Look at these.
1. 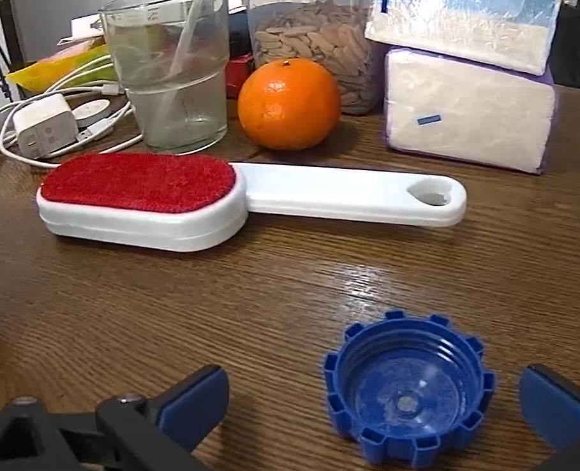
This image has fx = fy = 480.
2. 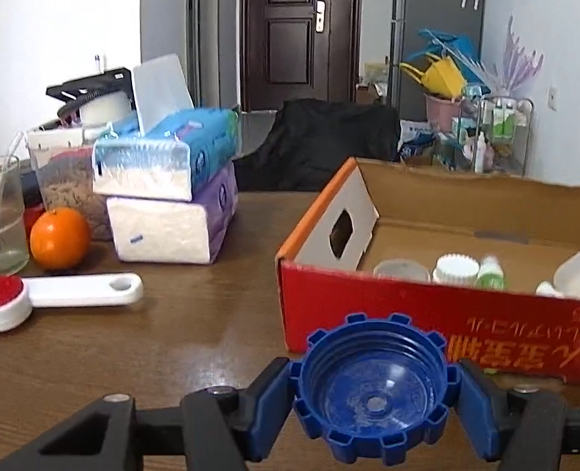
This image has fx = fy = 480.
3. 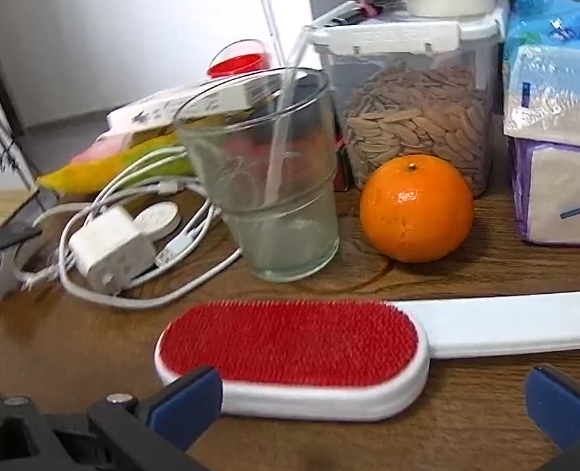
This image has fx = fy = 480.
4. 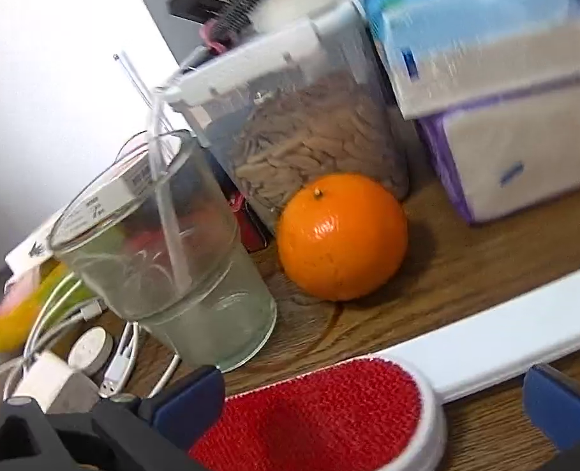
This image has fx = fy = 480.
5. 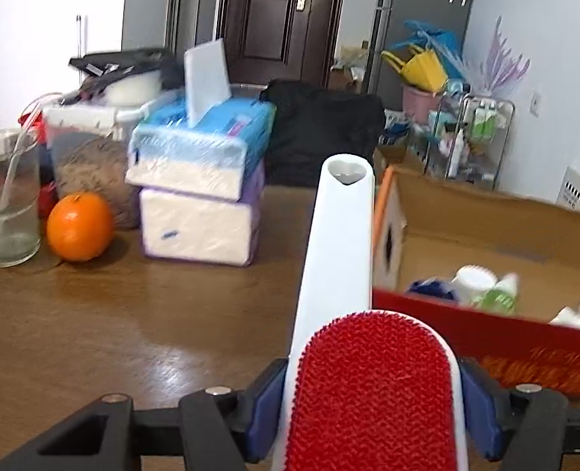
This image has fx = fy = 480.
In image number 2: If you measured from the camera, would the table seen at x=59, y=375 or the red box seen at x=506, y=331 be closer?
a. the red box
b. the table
a.
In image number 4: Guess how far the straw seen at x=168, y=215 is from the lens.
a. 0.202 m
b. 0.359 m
a.
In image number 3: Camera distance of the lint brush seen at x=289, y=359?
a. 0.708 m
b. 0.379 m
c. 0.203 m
c.
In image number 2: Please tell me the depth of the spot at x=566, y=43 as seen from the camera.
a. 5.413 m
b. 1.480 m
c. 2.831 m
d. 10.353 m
b.
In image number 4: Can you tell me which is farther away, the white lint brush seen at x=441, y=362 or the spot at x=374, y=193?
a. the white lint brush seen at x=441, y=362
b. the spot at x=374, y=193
b.
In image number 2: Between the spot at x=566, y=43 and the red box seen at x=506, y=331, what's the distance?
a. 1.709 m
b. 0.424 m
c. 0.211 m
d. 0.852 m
a.
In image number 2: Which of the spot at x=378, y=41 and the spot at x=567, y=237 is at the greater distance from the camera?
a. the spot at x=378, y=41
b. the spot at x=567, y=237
a.
